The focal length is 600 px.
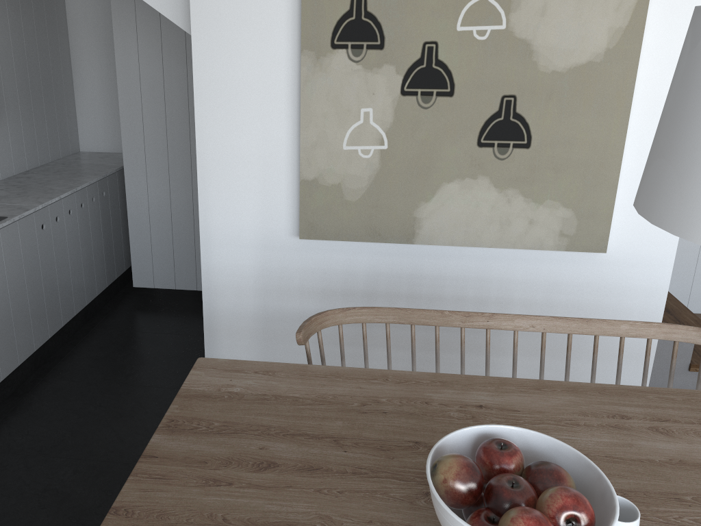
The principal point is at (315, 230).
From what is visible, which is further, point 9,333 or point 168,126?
point 168,126

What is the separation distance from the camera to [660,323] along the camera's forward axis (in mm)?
1873

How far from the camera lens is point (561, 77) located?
235 cm

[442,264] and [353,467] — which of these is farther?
[442,264]

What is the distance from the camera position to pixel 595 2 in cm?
226

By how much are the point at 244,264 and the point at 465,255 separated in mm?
996

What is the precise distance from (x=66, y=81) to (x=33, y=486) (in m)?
3.15

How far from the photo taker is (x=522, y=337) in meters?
2.75

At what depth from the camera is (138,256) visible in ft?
13.6

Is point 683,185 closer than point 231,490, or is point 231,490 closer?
point 683,185

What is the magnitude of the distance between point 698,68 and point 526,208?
178 cm

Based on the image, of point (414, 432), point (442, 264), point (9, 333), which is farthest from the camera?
point (9, 333)

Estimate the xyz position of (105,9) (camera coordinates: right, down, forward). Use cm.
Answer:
(-158, -166, 454)

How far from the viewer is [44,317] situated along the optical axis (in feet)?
11.2

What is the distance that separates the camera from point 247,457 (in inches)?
52.7

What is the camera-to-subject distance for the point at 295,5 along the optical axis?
243 cm

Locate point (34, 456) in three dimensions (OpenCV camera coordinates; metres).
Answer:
(-1.24, 1.00, 2.67)

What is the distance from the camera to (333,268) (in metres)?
2.74

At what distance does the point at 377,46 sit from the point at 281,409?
59.0 inches

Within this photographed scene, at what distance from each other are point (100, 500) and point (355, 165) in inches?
67.0

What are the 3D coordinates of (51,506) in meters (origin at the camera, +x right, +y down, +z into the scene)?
(-1.04, 1.09, 2.39)

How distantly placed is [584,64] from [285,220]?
1.37 meters

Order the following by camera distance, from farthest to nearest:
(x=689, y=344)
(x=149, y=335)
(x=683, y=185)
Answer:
(x=149, y=335) → (x=689, y=344) → (x=683, y=185)
